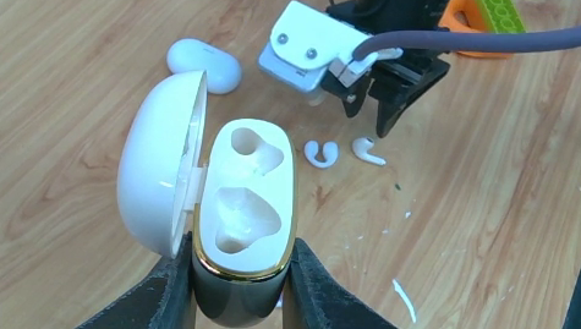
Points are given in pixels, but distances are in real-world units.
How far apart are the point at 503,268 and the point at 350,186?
133 mm

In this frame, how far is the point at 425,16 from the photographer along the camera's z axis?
344 mm

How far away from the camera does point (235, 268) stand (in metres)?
0.11

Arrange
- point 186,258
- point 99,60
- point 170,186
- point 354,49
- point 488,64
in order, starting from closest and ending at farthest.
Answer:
point 170,186 → point 186,258 → point 354,49 → point 99,60 → point 488,64

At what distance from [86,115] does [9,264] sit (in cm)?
13.7

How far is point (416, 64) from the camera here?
13.21 inches

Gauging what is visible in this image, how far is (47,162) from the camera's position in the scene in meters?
0.40

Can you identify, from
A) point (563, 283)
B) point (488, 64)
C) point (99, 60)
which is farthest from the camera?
point (488, 64)

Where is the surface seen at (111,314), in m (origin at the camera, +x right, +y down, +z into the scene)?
(-0.031, 0.026, 0.087)

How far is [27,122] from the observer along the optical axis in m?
0.41

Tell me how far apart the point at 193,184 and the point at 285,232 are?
2.3cm

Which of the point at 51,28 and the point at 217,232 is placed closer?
the point at 217,232

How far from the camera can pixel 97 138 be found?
0.42m

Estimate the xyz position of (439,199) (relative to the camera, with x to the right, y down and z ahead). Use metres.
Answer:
(0.121, 0.030, 0.445)

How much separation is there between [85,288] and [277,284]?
285 millimetres

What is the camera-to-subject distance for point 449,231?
1.414 ft

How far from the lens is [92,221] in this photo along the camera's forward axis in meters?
0.38

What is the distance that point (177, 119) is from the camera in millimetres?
108

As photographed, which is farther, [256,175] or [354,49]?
[354,49]

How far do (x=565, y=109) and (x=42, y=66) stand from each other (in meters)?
0.48

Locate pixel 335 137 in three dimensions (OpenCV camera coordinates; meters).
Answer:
(0.038, -0.023, 0.460)

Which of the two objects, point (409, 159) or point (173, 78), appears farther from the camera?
point (409, 159)
